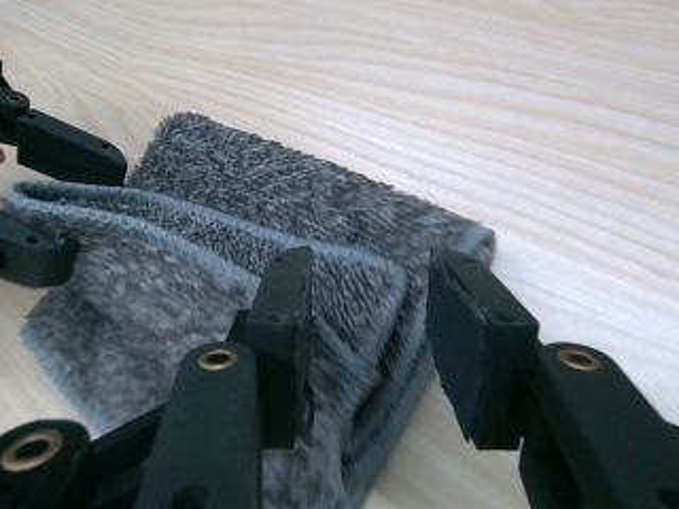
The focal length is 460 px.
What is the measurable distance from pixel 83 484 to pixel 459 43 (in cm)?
24.8

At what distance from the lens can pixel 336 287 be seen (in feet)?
0.478

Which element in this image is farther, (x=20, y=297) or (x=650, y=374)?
(x=20, y=297)

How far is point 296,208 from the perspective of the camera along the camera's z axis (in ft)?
0.576

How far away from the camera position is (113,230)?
170 millimetres

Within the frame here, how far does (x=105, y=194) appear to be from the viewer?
0.181m

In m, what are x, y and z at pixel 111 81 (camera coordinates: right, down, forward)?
(-0.146, -0.111, 0.291)

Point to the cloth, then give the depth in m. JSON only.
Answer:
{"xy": [198, 255], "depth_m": 0.163}

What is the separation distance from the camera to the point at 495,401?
0.254ft

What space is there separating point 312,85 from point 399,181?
8.4cm

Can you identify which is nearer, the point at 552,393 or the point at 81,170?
the point at 552,393

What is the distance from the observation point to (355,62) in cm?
24.9

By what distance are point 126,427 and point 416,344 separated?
95 mm

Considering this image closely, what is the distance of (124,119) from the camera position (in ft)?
0.875

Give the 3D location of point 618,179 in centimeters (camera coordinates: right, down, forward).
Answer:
(10.8, -2.9, 18.0)

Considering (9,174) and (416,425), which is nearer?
(416,425)

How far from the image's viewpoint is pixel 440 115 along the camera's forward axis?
0.709 feet

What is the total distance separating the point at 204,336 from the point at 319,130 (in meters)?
0.123
